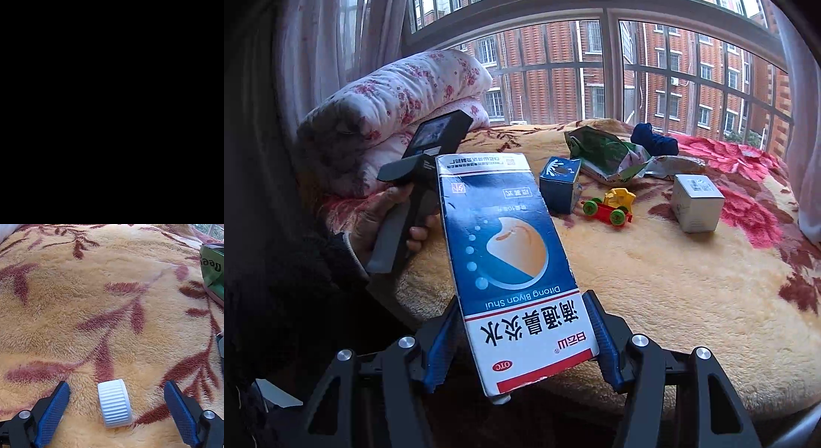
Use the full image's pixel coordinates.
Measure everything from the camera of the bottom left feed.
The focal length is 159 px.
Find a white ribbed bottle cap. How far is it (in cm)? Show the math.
Position in the image: (115, 402)
Endpoints: (100, 407), (129, 400)
Size in pixels = sqrt((129 - 100)^2 + (407 - 400)^2) = 30 px
Physical size ≈ 1.7 cm
Depth = focal length * physical size / size in pixels = 159 * 1.7 / 30 = 9.0 cm
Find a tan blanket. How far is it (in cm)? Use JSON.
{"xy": [75, 310], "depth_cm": 14.9}
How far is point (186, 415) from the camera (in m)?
0.07
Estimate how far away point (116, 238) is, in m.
0.26
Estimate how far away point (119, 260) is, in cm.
20.6
